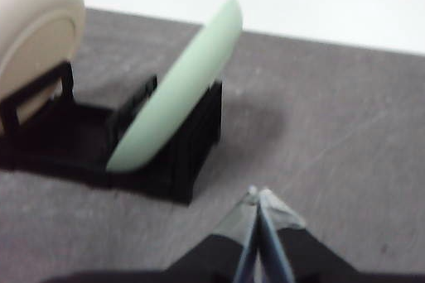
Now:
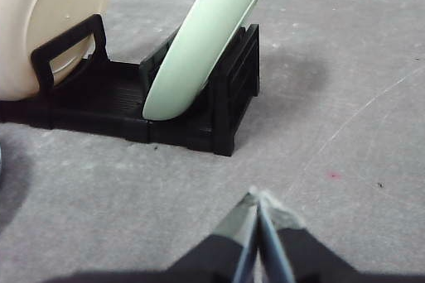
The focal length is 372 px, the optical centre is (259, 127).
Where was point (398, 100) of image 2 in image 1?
[345, 154]
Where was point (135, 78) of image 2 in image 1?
[100, 120]
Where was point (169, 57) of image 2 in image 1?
[135, 123]
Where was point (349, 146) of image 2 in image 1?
[298, 199]
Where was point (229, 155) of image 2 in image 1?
[187, 205]
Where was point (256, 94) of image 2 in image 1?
[216, 143]
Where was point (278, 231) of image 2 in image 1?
on the gripper
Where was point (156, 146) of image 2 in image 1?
[116, 194]
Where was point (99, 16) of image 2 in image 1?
[68, 63]
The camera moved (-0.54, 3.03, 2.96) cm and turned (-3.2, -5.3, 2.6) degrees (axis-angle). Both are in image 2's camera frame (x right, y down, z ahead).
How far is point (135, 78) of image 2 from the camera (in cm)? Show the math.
Same point in image 1: (100, 120)
Lens distortion: small
With the camera's turn undone = (100, 120) rotated by (3.2, 5.3, -2.6) degrees = (138, 106)
Parallax in y = 106 - 78 = 28 px
Pixels from centre = 106 - 127 = -21 px
Depth = (focal length * move down - pixels from centre * move ahead) / parallax = (372 * 3.03 - (-21) * 2.96) / 28 = (1127.16 - (-62.16)) / 28 = 1189.32 / 28 = 42.5 cm
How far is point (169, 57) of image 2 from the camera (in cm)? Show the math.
Same point in image 1: (135, 123)
Lens distortion: small
With the camera's turn undone = (135, 123) rotated by (3.2, 5.3, -2.6) degrees = (171, 107)
Parallax in y = 107 - 57 = 50 px
Pixels from centre = 107 - 127 = -20 px
Depth = (focal length * move down - pixels from centre * move ahead) / parallax = (372 * 3.03 - (-20) * 2.96) / 50 = (1127.16 - (-59.2)) / 50 = 1186.36 / 50 = 23.7 cm
